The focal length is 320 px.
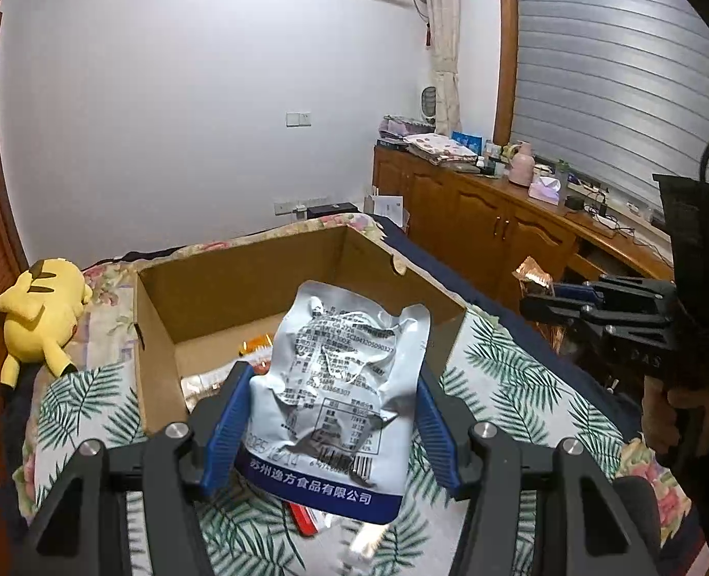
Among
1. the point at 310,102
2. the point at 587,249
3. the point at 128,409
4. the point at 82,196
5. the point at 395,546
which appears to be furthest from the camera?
the point at 310,102

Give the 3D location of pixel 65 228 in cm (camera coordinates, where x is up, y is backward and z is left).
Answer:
(36.5, -128.7, 174.8)

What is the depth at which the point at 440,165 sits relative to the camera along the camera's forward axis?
1664 millimetres

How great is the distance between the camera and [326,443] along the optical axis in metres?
0.10

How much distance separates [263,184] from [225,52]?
91.5 centimetres

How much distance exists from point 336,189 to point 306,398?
225.7 centimetres

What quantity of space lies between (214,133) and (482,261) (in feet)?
5.53

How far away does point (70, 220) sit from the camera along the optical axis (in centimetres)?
128.8

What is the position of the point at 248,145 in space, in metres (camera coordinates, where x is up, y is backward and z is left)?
(0.877, -1.723, 0.639)

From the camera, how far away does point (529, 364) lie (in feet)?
1.35

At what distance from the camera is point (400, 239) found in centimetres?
137.0

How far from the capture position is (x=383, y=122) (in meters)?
2.05

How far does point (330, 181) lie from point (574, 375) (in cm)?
193.1

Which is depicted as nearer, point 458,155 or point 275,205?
point 458,155

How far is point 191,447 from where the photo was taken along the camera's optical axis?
0.216 ft

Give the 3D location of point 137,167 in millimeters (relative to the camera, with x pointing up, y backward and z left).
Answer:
(700, -1410, 1240)

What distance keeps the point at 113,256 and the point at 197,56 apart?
133.3cm

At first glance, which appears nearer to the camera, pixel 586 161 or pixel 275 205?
pixel 586 161

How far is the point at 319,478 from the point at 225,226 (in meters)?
2.07

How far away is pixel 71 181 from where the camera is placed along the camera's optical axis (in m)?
1.19

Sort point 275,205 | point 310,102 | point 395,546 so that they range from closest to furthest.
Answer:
point 395,546
point 310,102
point 275,205

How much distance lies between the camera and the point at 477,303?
99.2cm

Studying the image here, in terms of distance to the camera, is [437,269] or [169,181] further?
[169,181]
